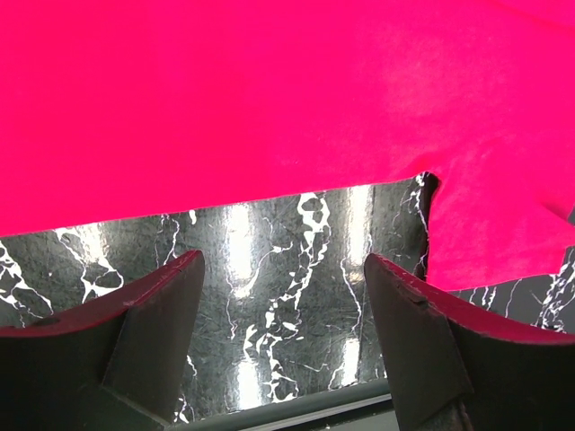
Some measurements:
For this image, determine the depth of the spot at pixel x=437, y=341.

0.082 m.

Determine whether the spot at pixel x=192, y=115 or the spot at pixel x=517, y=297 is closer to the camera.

The spot at pixel x=192, y=115.

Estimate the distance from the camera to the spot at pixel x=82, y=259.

0.231 m.

